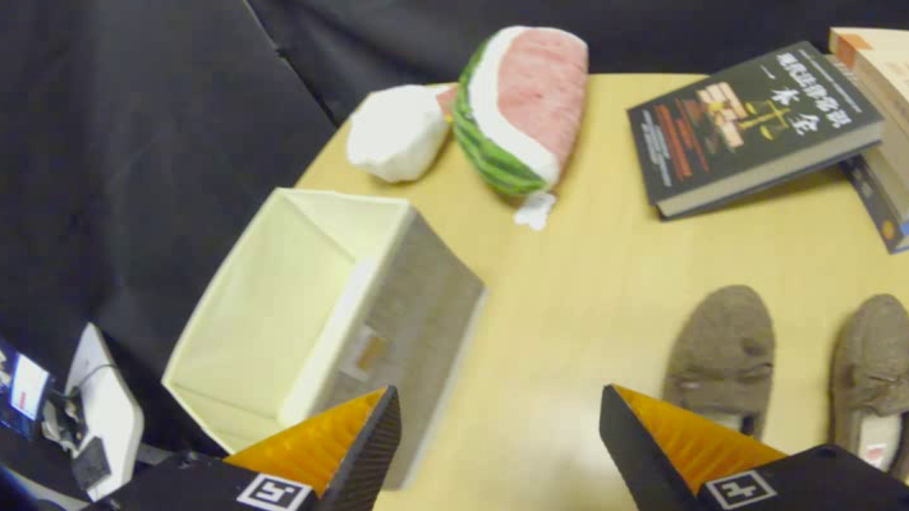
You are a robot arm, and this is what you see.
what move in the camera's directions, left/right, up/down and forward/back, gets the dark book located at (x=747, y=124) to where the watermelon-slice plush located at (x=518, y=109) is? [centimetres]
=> left: 23.4cm, then up: 2.5cm, then forward: 7.0cm
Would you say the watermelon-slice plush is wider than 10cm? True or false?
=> true
